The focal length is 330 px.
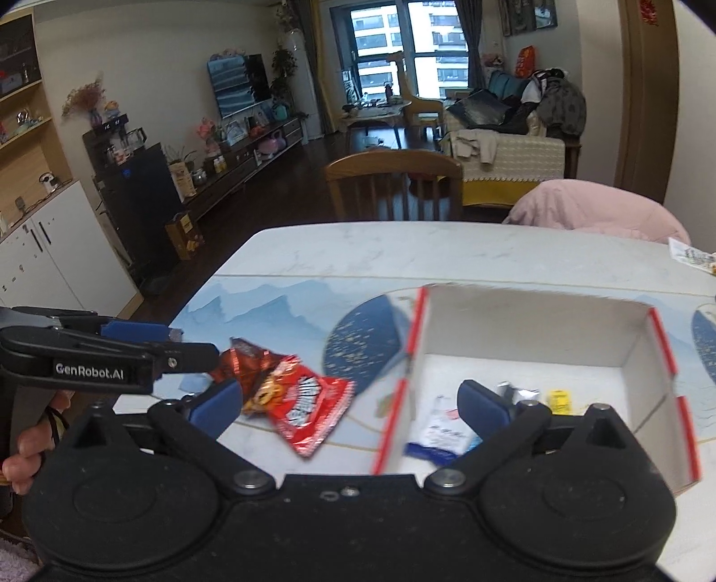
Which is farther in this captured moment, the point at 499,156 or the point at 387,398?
the point at 499,156

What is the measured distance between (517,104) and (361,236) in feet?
7.009

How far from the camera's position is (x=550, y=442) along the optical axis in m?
0.076

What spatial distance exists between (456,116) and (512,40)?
5.680ft

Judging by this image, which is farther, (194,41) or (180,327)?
(194,41)

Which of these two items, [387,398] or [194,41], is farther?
[194,41]

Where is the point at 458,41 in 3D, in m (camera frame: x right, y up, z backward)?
(1.447, 3.594, -3.321)

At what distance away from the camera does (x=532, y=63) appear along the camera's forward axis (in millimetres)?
1989

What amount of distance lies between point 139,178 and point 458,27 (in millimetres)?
4301

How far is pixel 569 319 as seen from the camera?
1.019 ft

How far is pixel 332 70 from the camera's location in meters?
3.913

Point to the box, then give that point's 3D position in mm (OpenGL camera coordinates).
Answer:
[537,313], at (200, -9, -321)

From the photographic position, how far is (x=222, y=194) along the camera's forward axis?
2.695 metres

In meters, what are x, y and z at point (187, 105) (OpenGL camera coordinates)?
(-1.549, 1.883, -2.464)

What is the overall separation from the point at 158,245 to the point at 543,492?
8.352 feet

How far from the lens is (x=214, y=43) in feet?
8.268

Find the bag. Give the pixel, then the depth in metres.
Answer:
(309, 403), 0.354 metres

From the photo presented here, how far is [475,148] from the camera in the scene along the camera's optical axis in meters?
1.652

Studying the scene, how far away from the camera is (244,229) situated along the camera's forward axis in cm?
246.2
